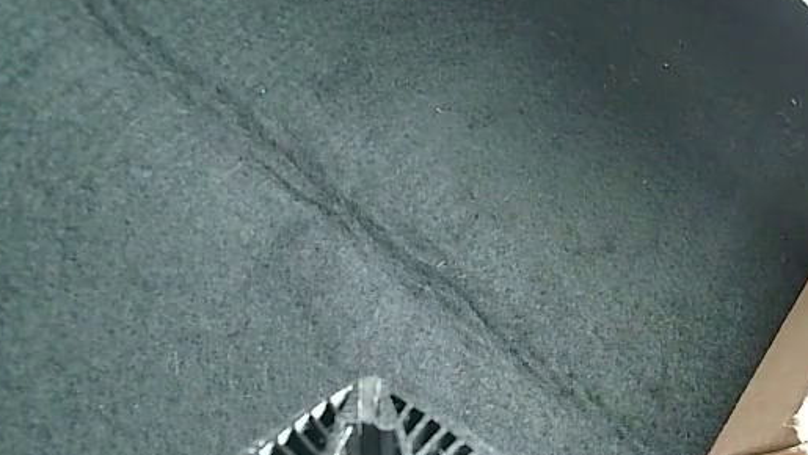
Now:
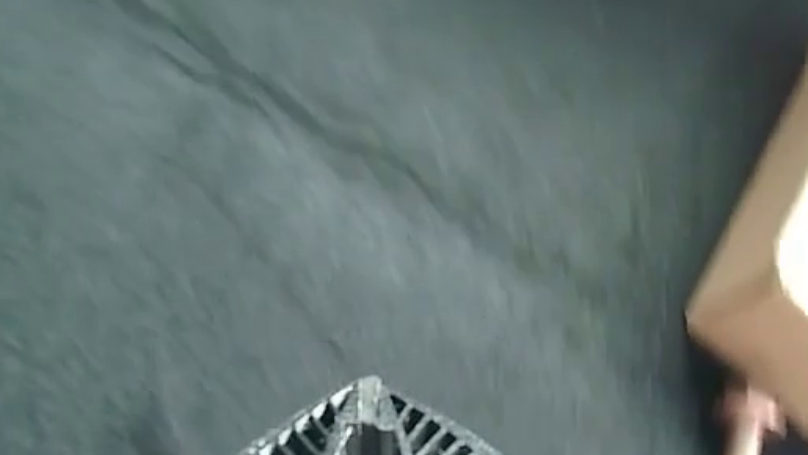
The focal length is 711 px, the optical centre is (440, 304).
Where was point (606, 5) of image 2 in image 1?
[651, 177]
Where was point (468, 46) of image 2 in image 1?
[530, 198]
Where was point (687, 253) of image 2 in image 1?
[710, 406]
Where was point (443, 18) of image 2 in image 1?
[511, 171]
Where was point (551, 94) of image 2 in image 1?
[598, 248]
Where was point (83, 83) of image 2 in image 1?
[205, 191]
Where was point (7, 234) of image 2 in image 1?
[122, 312]
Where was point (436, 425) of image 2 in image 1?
on the gripper
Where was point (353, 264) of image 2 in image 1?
[413, 377]
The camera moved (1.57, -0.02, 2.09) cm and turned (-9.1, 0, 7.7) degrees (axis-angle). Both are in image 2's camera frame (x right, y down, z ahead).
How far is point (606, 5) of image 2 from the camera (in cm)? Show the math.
Match in image 1: (651, 177)
Lens distortion: small
With the camera's turn undone = (651, 177) rotated by (9.1, 0, -7.7) degrees = (633, 27)
Parallax in x = 633 - 606 = 27 px
Pixels from centre = 633 - 440 = 193 px
Depth = (focal length × move right - pixels from centre × move ahead) / parallax = (711 × 1.57 - 193 × 2.09) / 27 = (1116.27 - 403.37) / 27 = 712.9 / 27 = 26.4 cm
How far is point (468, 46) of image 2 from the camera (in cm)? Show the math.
Match in image 1: (530, 198)
Lens distortion: small
With the camera's turn undone = (530, 198) rotated by (9.1, 0, -7.7) degrees = (510, 67)
Parallax in x = 510 - 468 = 42 px
Pixels from centre = 510 - 440 = 70 px
Depth = (focal length × move right - pixels from centre × move ahead) / parallax = (711 × 1.57 - 70 × 2.09) / 42 = (1116.27 - 146.3) / 42 = 969.97 / 42 = 23.1 cm
